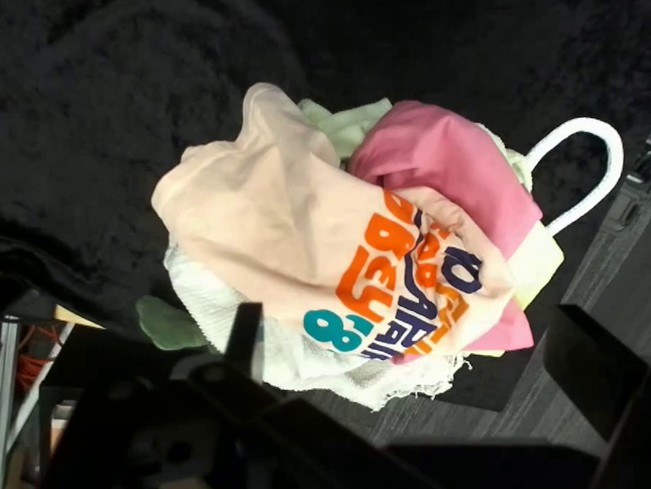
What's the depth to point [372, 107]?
Around 50.2 cm
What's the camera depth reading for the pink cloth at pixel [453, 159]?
Around 44.9 cm
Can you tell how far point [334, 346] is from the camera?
Around 45.8 cm
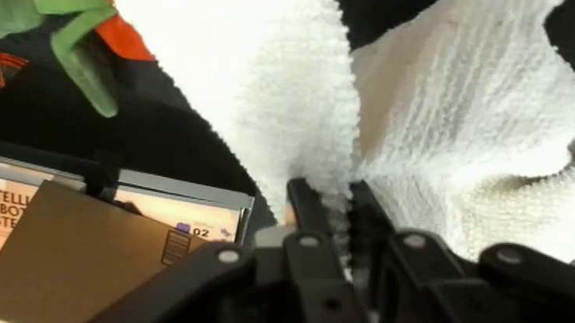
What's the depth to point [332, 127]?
Around 16.1 cm
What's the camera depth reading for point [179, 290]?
Around 10.7 cm
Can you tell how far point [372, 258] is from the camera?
Around 14.8 cm
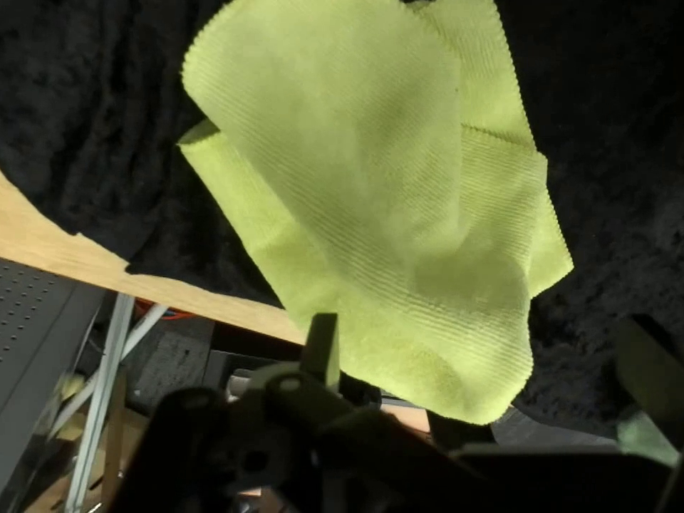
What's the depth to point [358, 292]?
Around 19.3 cm
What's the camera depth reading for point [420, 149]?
Around 20.6 cm
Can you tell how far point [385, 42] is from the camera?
Around 19.9 cm
